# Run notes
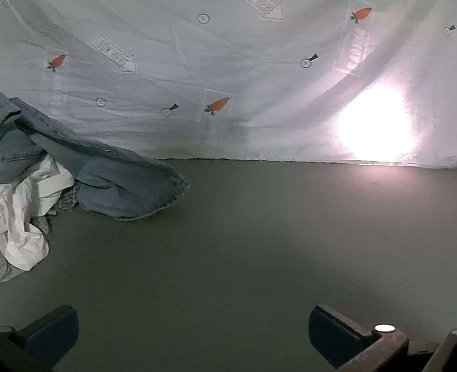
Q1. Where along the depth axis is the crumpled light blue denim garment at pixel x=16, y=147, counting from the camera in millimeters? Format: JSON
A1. {"estimate_mm": 570}

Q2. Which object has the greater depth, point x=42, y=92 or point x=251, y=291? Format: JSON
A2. {"estimate": "point x=42, y=92"}

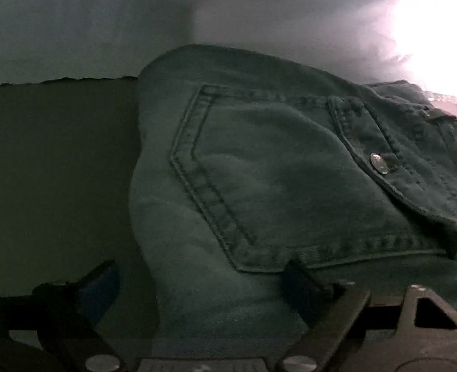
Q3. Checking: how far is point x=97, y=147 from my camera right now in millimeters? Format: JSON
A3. {"estimate_mm": 236}

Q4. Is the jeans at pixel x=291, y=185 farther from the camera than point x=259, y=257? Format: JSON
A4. {"estimate": true}

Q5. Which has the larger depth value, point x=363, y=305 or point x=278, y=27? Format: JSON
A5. {"estimate": "point x=278, y=27"}

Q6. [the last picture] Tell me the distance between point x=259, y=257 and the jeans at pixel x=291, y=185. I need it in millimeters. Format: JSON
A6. {"estimate_mm": 47}

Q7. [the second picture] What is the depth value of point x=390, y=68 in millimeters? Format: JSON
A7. {"estimate_mm": 405}

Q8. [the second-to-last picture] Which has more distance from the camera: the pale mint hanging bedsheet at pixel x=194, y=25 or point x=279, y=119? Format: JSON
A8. {"estimate": "point x=279, y=119"}

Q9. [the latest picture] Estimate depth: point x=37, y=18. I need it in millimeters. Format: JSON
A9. {"estimate_mm": 277}

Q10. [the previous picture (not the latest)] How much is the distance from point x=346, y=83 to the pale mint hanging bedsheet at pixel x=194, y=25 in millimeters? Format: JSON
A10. {"estimate_mm": 419}

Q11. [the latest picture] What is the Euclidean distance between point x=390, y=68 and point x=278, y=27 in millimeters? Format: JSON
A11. {"estimate_mm": 177}

